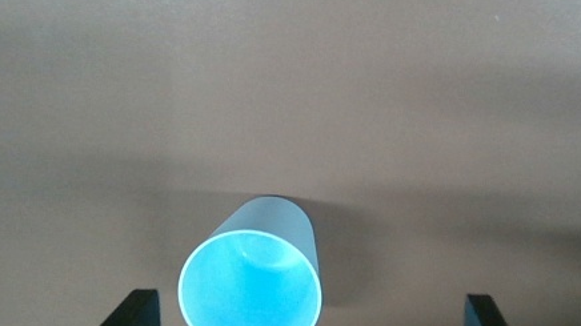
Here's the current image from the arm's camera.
If this photo were flipped vertically, would the light-blue cup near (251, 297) appear on the left or right side of the gripper?
left
In a left-right flipped copy of this image, is the gripper to the right or left of the light-blue cup?
left
